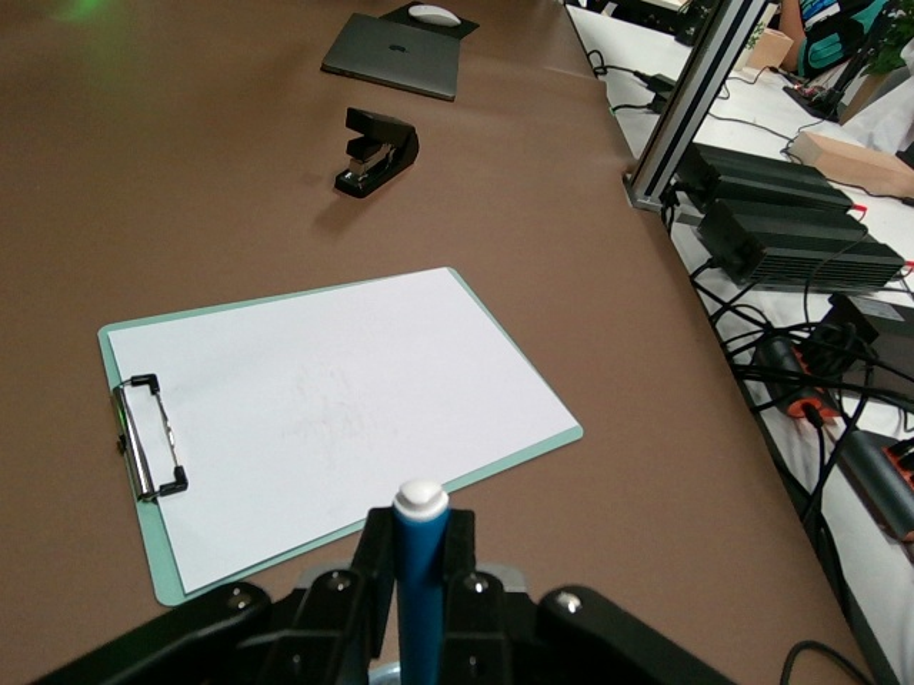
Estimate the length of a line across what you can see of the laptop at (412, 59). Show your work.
Actual span ~ 20.7 cm
Edges: (336, 40), (457, 70)
Span in the image = sqrt((457 - 336)**2 + (70 - 40)**2) = 125 px
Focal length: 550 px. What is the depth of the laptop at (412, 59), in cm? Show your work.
Distance from the camera = focal length * actual span / span in the image = 550 * 20.7 / 125 = 91.1 cm
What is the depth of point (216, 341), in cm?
41.9
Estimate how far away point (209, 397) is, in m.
0.381
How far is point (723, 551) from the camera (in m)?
0.397
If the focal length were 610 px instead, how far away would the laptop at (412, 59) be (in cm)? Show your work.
Distance from the camera = focal length * actual span / span in the image = 610 * 20.7 / 125 = 101.0 cm
